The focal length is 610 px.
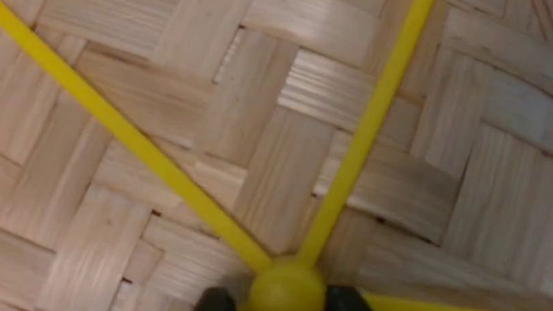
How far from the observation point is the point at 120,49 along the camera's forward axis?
0.136m

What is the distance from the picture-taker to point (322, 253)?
0.128m

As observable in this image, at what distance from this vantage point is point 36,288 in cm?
12.4

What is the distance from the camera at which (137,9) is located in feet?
0.455

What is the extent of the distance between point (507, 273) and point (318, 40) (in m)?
0.065

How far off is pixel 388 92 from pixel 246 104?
0.031 meters

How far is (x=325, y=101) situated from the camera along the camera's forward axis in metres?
0.133

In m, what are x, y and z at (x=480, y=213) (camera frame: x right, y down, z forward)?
(0.044, 0.013, 0.133)

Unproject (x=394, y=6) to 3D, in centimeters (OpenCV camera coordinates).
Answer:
(2.6, -3.4, 14.0)

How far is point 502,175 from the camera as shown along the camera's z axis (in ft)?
0.441

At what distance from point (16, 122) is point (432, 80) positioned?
91 millimetres

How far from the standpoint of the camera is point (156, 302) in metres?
0.125

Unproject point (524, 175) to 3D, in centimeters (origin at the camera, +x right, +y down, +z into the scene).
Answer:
(5.4, 0.4, 13.5)

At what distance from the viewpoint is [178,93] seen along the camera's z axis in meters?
0.133

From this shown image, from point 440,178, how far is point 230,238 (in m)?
0.047

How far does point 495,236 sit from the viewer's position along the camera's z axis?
13.2 centimetres

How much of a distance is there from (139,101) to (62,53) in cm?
2.1

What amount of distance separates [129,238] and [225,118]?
32 mm
